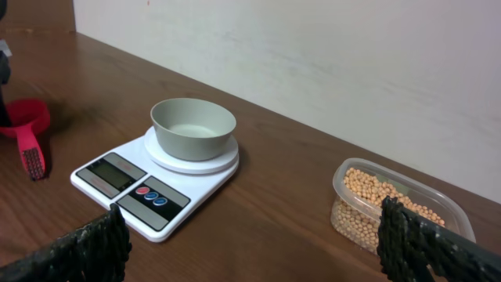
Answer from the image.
<question>Tell me the sideways distance I'd have to cover to line up with the bowl at pixel (193, 124).
1: left 91 millimetres
2: right 91 millimetres</question>
<answer>1</answer>
<question>Lateral shift needed to align the end effector with the scale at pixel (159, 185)?
1: left 113 millimetres
2: right 113 millimetres</question>
<answer>1</answer>
<question>Is the scale still farther away than 100 millimetres along the line the tool tip is pointing?
1: Yes
2: No</question>
<answer>1</answer>
